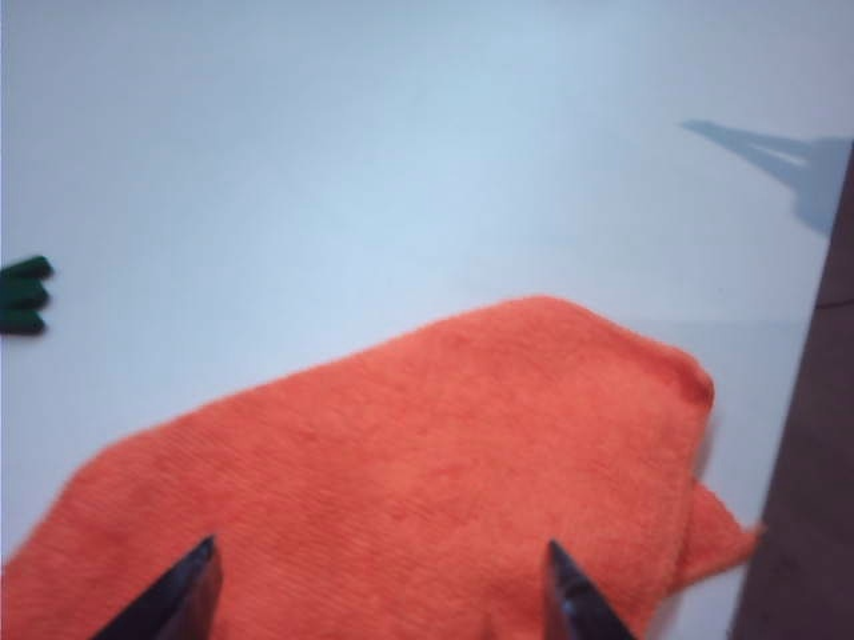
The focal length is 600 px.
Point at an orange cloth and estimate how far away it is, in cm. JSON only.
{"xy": [383, 492], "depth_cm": 15.3}
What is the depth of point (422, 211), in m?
0.251
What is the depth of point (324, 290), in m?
0.219
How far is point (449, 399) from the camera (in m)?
0.175
